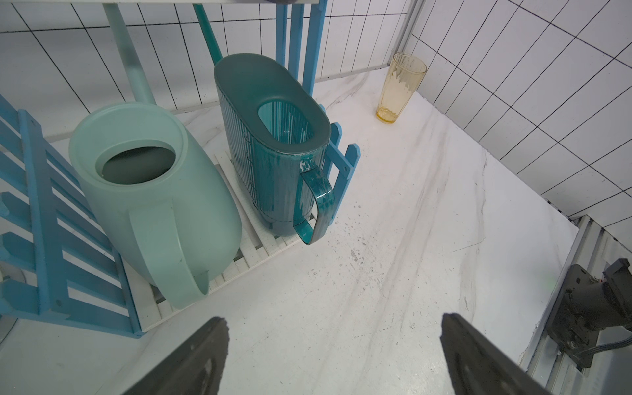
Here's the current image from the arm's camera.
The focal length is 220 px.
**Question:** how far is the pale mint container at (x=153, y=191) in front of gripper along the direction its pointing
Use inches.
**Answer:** 3.7 inches

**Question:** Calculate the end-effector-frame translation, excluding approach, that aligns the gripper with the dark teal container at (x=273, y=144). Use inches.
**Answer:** 1.8 inches left, 1.5 inches up

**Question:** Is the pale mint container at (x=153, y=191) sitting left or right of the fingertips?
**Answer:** left

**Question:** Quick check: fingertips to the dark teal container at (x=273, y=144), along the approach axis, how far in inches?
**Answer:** 5.3 inches

